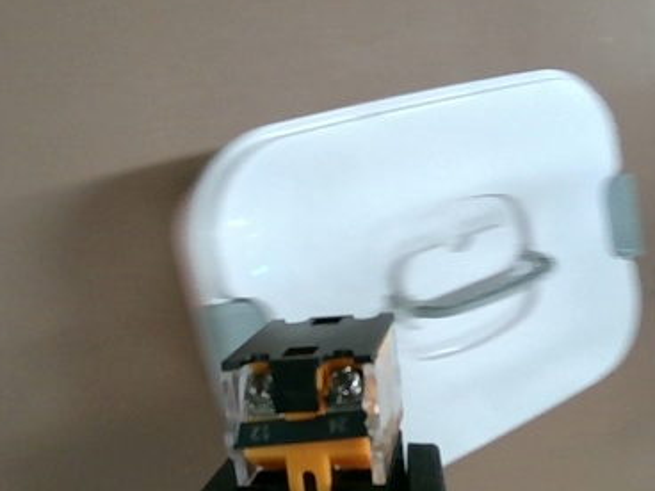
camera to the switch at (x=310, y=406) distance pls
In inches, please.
4.9 in.

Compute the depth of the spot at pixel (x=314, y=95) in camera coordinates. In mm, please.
556 mm.

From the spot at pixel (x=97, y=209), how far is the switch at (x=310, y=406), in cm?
40.0 cm.

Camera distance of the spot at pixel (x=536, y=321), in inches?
18.7 in.

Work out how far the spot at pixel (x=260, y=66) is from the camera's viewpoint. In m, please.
0.535 m.

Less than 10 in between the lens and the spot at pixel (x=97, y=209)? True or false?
False.

